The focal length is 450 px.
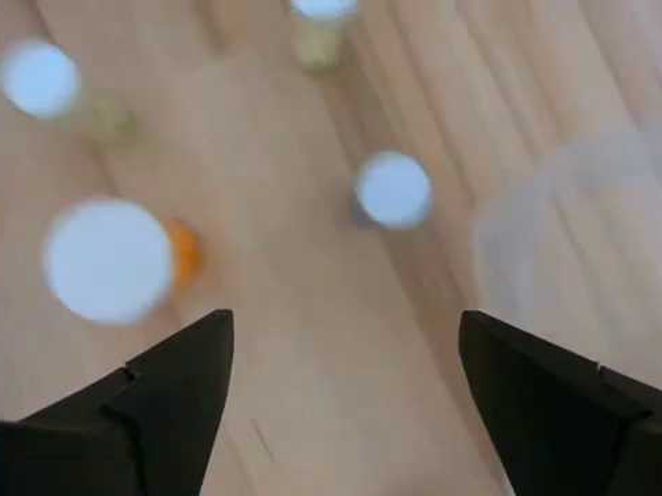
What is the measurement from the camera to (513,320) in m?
0.231

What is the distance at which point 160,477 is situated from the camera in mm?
65

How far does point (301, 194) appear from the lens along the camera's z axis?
225 mm

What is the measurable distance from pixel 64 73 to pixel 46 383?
0.152 m

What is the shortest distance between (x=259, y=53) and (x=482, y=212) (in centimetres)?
13.9

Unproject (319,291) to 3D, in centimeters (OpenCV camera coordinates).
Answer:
(-0.6, 2.2, 22.5)

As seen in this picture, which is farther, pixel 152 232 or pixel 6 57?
pixel 6 57

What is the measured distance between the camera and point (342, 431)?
0.740ft

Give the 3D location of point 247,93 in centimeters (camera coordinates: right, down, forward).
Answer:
(-4.2, -7.8, 22.4)

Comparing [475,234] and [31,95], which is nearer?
[31,95]

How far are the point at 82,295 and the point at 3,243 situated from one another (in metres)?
0.101

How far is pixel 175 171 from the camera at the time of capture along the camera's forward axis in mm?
221

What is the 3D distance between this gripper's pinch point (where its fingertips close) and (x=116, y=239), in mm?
96

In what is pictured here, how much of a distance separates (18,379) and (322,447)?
0.515 feet

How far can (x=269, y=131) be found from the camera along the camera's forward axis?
0.224 meters

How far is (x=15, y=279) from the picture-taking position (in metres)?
0.216

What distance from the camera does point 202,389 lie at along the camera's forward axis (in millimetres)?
81

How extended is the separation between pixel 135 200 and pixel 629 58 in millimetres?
263

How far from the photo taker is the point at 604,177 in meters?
0.234

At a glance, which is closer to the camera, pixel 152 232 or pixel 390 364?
pixel 152 232

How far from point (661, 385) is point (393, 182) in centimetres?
18.9

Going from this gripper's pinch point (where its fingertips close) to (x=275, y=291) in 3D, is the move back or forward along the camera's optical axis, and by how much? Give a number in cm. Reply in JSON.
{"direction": "forward", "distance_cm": 11.4}

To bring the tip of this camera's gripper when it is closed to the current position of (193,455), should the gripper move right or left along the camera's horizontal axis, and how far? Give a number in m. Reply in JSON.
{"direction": "left", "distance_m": 0.030}

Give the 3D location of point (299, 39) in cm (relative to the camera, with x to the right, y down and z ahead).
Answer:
(-1.4, -9.7, 20.6)

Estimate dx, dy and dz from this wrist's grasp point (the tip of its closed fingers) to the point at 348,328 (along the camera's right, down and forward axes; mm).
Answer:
(3, 22, 117)
